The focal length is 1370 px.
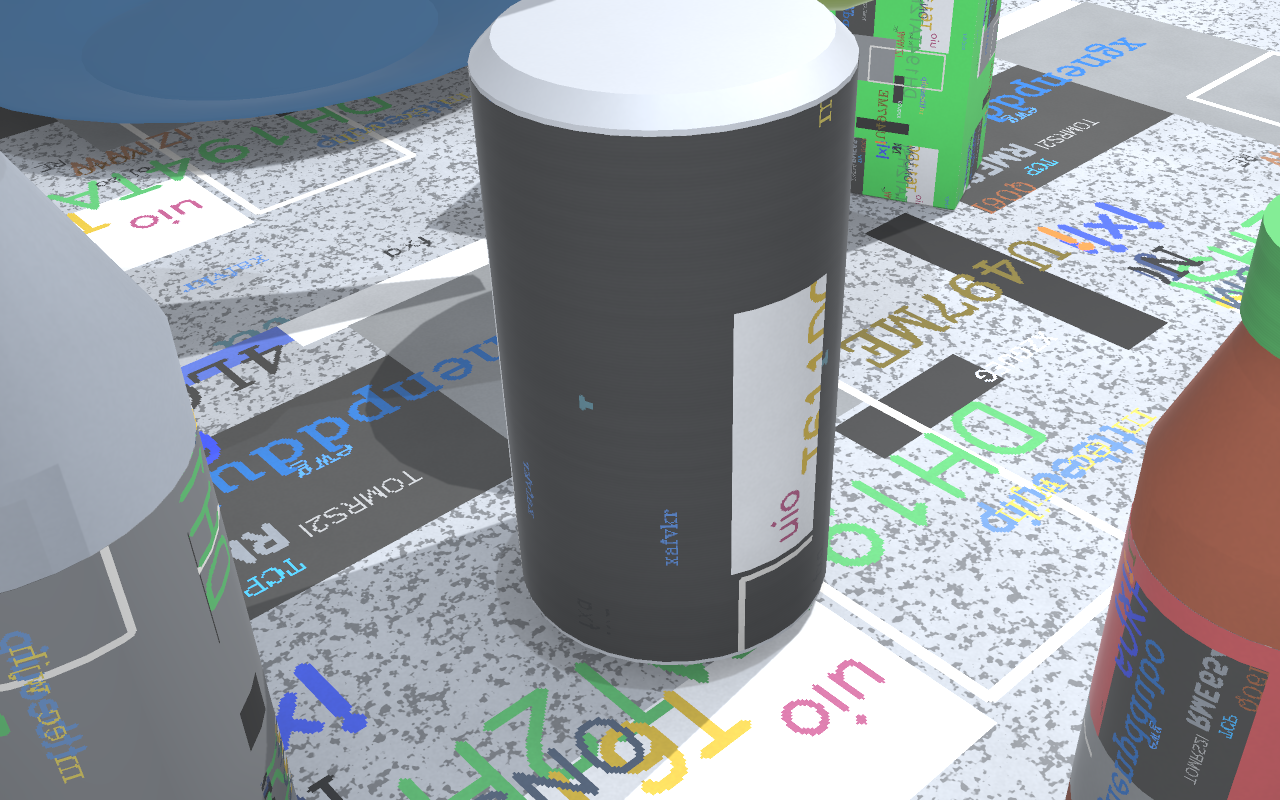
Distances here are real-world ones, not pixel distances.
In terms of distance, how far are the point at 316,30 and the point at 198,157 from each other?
11.3cm

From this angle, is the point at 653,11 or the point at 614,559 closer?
the point at 653,11

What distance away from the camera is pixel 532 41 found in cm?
22.7

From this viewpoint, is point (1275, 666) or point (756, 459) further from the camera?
point (756, 459)

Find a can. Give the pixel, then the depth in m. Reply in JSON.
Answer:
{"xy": [668, 308], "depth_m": 0.224}

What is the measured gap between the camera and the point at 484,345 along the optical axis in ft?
1.236

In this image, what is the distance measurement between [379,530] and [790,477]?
10.7 centimetres

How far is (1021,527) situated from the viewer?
30.9 cm

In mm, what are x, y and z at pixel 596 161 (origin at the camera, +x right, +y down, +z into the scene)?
(-7, -37, 211)

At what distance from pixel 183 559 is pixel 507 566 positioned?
121mm

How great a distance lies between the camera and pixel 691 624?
26.6 cm

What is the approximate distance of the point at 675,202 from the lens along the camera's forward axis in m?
0.213

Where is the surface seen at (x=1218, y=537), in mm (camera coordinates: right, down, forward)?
(74, 18, 176)

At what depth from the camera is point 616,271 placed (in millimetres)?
221

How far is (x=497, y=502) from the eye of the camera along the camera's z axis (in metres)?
0.321

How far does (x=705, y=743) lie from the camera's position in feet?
0.856

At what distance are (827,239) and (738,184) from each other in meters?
0.026

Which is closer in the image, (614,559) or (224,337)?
(614,559)
